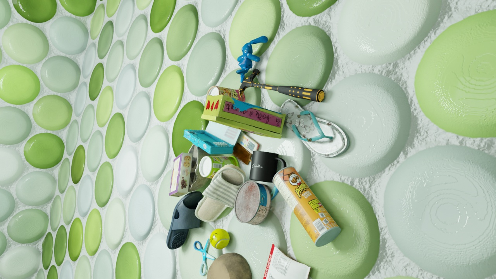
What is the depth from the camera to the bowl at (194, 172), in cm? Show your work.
Edges: (193, 144), (193, 191)
Physical span across the view ≈ 17.1 cm
Span in pixels = 191 - 144 = 47 px
Focal length ≈ 360 px
Distance from the camera = focal length * physical span / span in pixels = 360 * 17.1 / 47 = 131.0 cm
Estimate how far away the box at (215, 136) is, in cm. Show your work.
Edges: (184, 130), (234, 145)
Physical span across the view ≈ 18.6 cm
Span in pixels = sqrt((234 - 184)^2 + (145 - 130)^2) = 52 px
Distance from the camera = focal length * physical span / span in pixels = 360 * 18.6 / 52 = 128.8 cm
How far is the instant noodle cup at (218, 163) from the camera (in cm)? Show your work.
Edges: (198, 167), (239, 167)
Physical span across the view ≈ 13.8 cm
Span in pixels = 239 - 198 = 41 px
Distance from the camera = focal length * physical span / span in pixels = 360 * 13.8 / 41 = 121.2 cm
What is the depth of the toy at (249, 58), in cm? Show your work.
Edges: (262, 35), (241, 83)
Physical span across the view ≈ 17.4 cm
Span in pixels = sqrt((262 - 241)^2 + (83 - 35)^2) = 52 px
Distance from the camera = focal length * physical span / span in pixels = 360 * 17.4 / 52 = 120.5 cm
